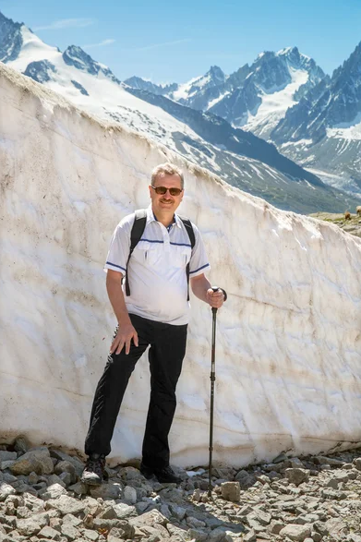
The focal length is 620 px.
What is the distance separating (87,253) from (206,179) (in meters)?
3.06

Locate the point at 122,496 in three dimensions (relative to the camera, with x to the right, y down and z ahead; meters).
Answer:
(-0.63, 2.44, 6.75)

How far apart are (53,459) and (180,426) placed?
251cm

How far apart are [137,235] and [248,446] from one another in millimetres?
4672

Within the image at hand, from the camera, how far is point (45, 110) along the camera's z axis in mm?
8881

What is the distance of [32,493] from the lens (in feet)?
20.6

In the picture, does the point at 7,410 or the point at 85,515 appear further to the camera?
the point at 7,410

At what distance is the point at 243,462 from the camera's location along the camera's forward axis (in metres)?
9.86

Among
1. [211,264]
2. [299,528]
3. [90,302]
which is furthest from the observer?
[211,264]

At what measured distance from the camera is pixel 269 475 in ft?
30.8

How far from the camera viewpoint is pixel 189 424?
368 inches

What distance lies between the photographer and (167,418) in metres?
7.55

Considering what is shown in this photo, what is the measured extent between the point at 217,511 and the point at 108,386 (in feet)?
6.51

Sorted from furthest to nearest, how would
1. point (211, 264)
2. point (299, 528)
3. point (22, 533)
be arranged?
point (211, 264), point (299, 528), point (22, 533)

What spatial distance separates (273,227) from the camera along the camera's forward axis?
12.0m

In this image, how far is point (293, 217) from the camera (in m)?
12.6

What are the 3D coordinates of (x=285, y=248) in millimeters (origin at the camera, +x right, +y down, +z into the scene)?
(2052, -432, 12109)

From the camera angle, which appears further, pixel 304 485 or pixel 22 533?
pixel 304 485

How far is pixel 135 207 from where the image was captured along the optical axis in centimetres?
989

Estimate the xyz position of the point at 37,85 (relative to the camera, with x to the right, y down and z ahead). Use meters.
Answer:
(-2.15, -2.79, 9.32)

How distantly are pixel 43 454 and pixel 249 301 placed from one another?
16.9 ft

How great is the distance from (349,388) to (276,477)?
3.86 meters

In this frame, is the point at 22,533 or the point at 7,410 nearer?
the point at 22,533
